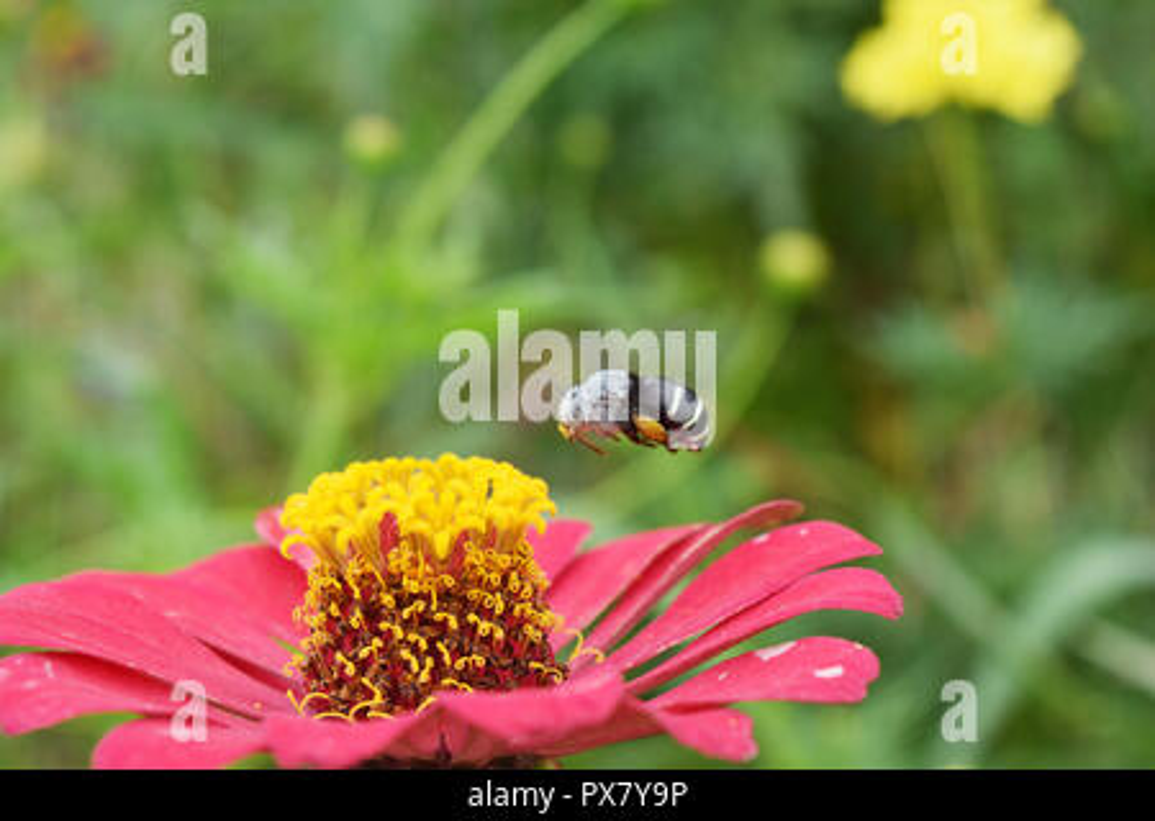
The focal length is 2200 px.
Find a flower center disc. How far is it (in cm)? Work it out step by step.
Location: (419, 586)
Edges: (299, 704), (542, 483)
Size in the image = sqrt((542 - 299)**2 + (704 - 483)**2) = 328 px
Real size ~ 2.6 cm
Distance from the camera = focal length * real size / size in the image = 2200 * 2.6 / 328 = 17.4 cm
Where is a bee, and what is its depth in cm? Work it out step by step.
Location: (635, 411)
Edges: (558, 404), (709, 419)
Size in the image = sqrt((709 - 558)**2 + (419 - 404)**2) = 152 px
Real size ~ 1.2 cm
Distance from the camera = focal length * real size / size in the image = 2200 * 1.2 / 152 = 17.4 cm
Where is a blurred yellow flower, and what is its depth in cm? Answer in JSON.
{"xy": [794, 262], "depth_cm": 28.5}
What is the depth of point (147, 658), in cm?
16.1
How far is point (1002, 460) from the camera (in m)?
0.339
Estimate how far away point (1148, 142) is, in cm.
32.9
